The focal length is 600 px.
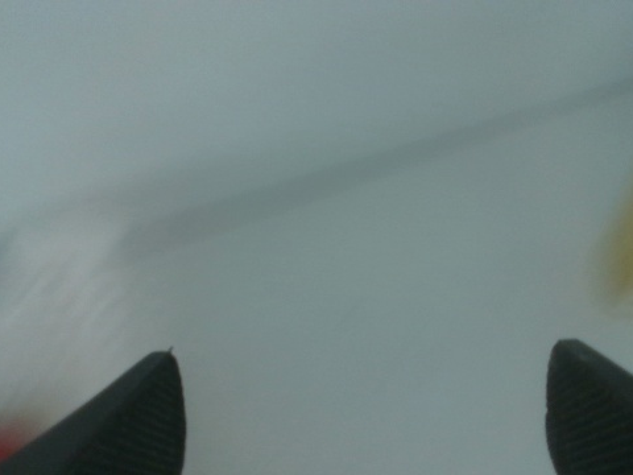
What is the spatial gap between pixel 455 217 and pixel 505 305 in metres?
0.085

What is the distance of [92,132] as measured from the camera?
0.407 metres

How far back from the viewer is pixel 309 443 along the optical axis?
0.394 metres

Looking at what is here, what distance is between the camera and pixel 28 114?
1.254ft

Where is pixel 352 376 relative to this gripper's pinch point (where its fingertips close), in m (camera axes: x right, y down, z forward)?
(0.014, 0.068, 0.296)

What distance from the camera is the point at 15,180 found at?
42.1 cm

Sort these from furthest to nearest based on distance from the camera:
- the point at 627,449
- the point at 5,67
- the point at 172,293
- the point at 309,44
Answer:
the point at 172,293, the point at 309,44, the point at 5,67, the point at 627,449

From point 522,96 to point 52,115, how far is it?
0.348m

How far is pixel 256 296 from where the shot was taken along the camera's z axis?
46.3 cm

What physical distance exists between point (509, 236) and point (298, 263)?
166mm

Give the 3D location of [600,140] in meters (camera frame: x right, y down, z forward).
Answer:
(0.238, -0.081, 0.489)

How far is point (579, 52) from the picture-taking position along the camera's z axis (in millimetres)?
452

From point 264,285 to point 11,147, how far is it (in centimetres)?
19.5

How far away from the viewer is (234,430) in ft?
1.338

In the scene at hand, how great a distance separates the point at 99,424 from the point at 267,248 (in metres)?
0.398

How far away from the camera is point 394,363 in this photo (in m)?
0.414

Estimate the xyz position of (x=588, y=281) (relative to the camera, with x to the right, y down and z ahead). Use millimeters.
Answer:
(197, 32, 422)

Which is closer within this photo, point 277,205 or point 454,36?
point 454,36

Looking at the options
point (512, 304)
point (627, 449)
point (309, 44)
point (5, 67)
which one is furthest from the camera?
point (512, 304)

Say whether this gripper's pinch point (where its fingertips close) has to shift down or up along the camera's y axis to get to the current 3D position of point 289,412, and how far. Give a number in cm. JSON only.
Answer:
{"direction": "down", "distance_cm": 9.0}

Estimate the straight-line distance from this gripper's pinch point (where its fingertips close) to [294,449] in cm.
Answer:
29.8

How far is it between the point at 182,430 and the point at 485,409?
311 mm

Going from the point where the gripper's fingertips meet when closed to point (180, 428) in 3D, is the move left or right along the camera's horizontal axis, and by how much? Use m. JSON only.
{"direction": "left", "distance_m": 0.037}

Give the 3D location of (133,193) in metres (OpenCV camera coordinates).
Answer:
(-0.138, -0.033, 0.462)

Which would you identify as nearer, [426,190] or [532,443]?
[532,443]

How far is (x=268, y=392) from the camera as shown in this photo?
0.419 metres
